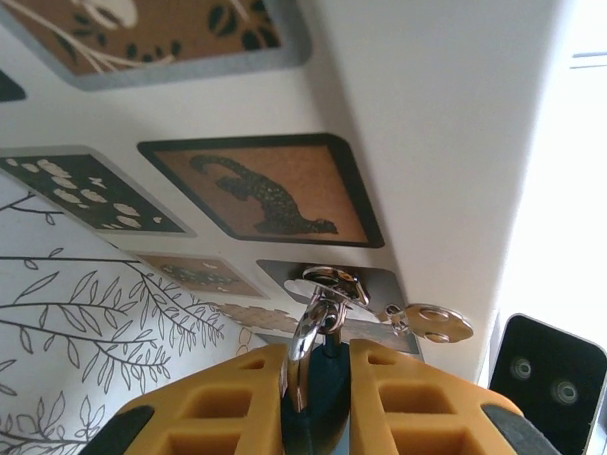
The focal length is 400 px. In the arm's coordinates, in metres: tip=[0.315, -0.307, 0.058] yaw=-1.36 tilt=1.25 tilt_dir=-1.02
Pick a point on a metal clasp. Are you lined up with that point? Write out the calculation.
Metal clasp: at (337, 280)
Spot straight below the gripper: (158, 336)
Error right in the image ≈ -0.010 m (measured parallel to the ground, though from here the point appears right of the landing spot)
Error up in the image ≈ 0.024 m
Image right, in the arm's axes = (cos(yaw), sin(yaw)) = (cos(-1.36), sin(-1.36)) = (0.209, -0.978)
Image up, in the arm's axes = (-sin(yaw), cos(yaw)) = (0.978, 0.209)
Move = error right × image right + error up × image up = -0.010 × (0.209, -0.978) + 0.024 × (0.978, 0.209) = (0.021, 0.015) m
Target = tip + move = (0.315, -0.307) + (0.021, 0.015) = (0.336, -0.292) m
Distance to move = √(0.021² + 0.015²) = 0.026 m
Lined up (within 0.02 m)? 0.026 ≥ 0.02, so no
